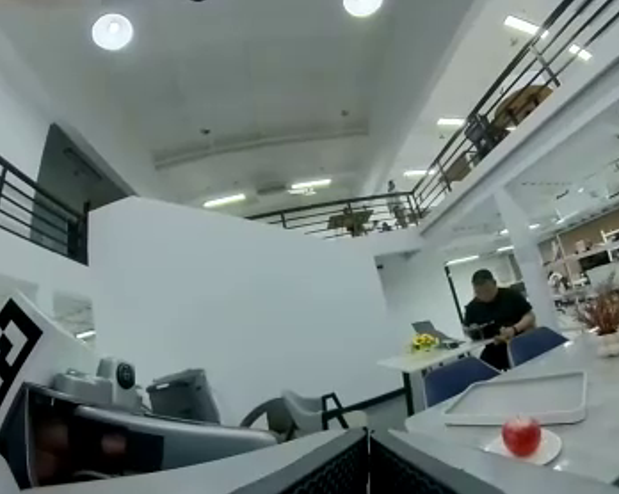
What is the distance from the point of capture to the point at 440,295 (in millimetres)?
4859

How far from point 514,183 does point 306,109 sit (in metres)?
4.230

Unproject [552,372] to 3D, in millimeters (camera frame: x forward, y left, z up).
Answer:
(602, -803, -393)

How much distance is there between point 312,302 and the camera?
133.07 inches

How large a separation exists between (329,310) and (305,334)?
0.458 meters

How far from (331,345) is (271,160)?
4.986 metres

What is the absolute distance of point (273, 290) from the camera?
3353 millimetres

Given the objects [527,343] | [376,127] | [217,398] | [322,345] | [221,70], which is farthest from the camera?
[376,127]

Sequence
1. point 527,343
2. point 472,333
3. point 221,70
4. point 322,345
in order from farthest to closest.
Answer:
point 221,70 → point 322,345 → point 472,333 → point 527,343

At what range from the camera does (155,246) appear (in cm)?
320.6

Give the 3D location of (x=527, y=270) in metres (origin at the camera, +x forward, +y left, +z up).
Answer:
(2.645, -2.660, -0.194)

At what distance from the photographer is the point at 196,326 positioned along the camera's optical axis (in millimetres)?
2994

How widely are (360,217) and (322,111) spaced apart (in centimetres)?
247.0

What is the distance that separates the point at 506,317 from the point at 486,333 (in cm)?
26.7

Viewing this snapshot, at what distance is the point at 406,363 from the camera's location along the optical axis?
4.876 ft

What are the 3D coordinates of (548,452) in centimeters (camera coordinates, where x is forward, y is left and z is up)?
(27.1, -42.2, -35.9)

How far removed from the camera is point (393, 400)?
3.105 metres

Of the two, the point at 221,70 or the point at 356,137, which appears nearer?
the point at 221,70

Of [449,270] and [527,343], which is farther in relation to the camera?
[449,270]

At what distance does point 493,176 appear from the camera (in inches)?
122.09

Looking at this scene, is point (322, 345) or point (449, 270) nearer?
point (322, 345)

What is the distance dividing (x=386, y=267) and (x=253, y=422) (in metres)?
3.838

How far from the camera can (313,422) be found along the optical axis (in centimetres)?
140.1
